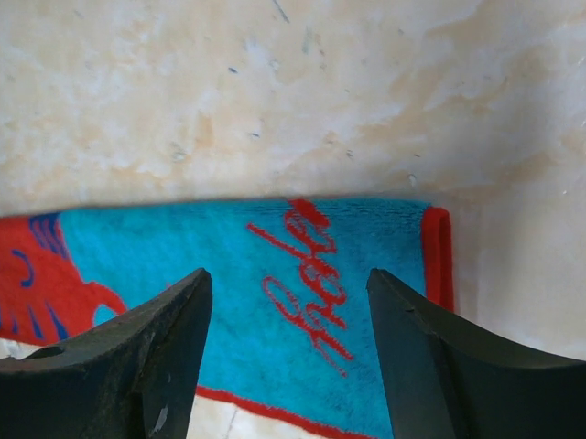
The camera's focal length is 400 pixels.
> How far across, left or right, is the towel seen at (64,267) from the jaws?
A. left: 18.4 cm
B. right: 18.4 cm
A. left: 18.4 cm
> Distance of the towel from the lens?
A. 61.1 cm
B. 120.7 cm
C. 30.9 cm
C. 30.9 cm
